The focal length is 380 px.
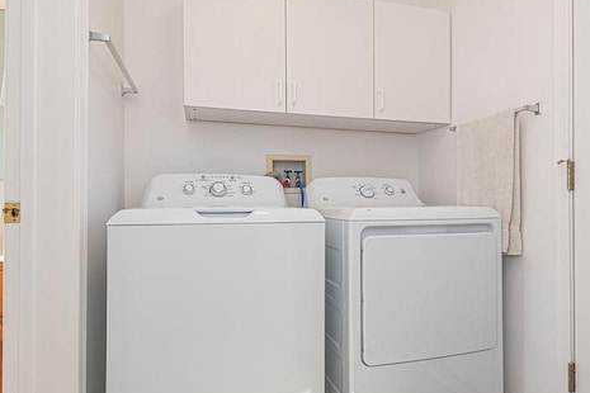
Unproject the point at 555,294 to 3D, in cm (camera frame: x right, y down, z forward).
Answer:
(106, 40, 148)

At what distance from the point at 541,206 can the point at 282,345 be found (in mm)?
1215

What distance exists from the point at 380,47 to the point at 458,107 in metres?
0.55

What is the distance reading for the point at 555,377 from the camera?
1455 mm

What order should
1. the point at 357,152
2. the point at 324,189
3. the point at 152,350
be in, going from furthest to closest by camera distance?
the point at 357,152
the point at 324,189
the point at 152,350

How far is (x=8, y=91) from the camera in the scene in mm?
1247

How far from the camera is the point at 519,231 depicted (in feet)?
5.36

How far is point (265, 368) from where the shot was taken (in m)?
1.32

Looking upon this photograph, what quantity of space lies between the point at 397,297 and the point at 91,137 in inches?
50.3

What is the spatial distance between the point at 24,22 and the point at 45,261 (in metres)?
0.74

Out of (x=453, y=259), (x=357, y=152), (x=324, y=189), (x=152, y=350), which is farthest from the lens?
(x=357, y=152)

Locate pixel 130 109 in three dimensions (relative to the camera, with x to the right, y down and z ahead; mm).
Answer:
(-866, -455, 2096)

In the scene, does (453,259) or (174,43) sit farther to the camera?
(174,43)

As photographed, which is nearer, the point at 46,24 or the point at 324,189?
the point at 46,24

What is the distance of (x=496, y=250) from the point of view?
1.61 m

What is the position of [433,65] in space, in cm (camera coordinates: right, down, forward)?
(78, -74, 216)

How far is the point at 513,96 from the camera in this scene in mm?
1730

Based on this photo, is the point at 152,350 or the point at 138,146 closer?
the point at 152,350

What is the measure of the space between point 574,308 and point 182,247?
1.50m

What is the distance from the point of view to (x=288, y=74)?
194 cm

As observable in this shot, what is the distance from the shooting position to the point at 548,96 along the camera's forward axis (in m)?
1.53

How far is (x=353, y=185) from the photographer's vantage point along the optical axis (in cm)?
210

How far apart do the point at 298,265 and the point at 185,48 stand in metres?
1.16
